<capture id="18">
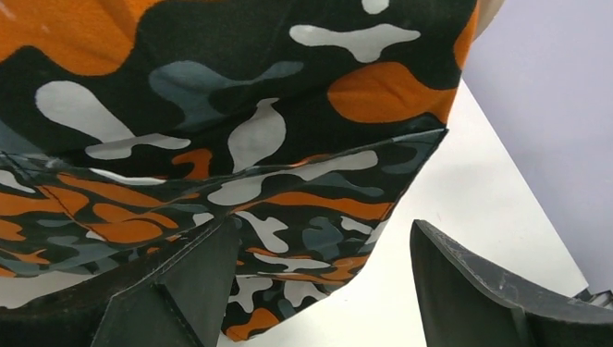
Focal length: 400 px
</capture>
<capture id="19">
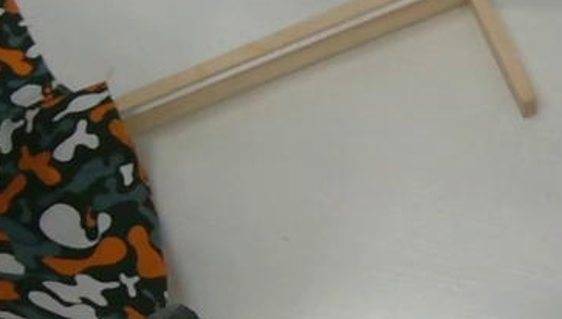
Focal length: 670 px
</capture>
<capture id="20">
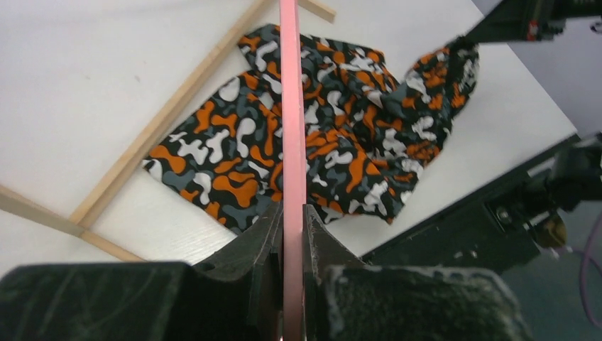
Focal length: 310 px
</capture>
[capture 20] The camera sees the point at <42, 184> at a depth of 43cm.
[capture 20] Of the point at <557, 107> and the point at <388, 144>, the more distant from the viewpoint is the point at <557, 107>.
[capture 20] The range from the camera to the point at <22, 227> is 40cm.
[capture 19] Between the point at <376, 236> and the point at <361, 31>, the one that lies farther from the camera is the point at <361, 31>.
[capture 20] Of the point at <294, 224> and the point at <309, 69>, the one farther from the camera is the point at <309, 69>.
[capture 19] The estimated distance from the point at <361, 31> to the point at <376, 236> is 19cm.
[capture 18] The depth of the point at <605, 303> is 72cm.
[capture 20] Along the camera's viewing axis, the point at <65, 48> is 51cm out.
